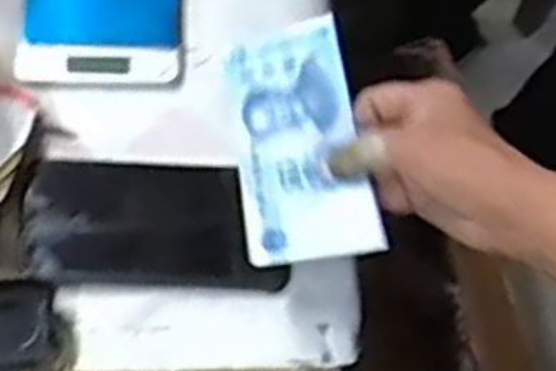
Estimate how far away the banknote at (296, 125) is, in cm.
56.1
